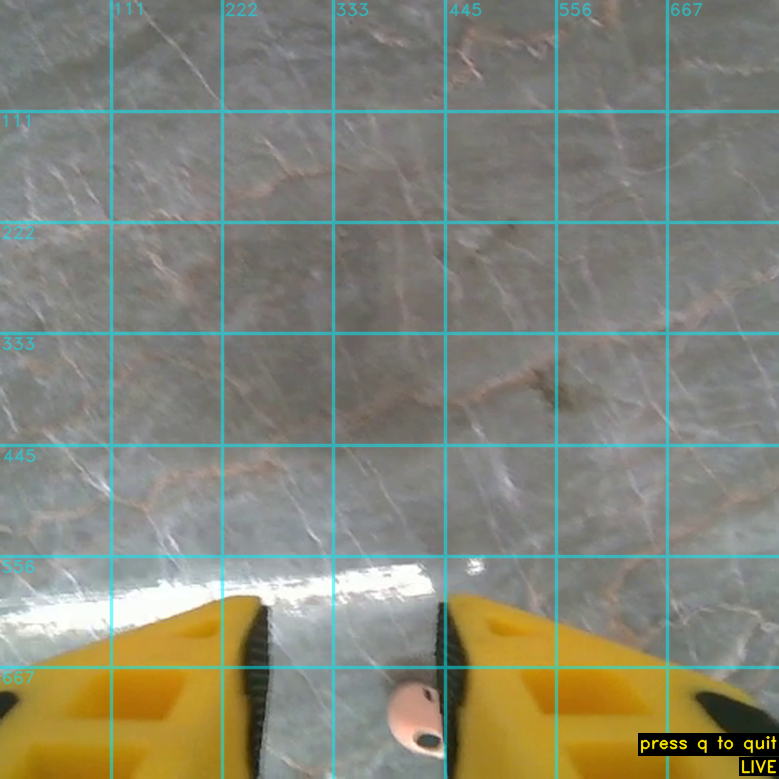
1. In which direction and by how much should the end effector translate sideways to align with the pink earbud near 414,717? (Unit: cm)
1.4 centimetres right.
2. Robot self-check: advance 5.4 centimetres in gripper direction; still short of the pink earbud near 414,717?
No.
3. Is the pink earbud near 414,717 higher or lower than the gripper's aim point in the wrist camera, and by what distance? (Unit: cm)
5.8 centimetres down.
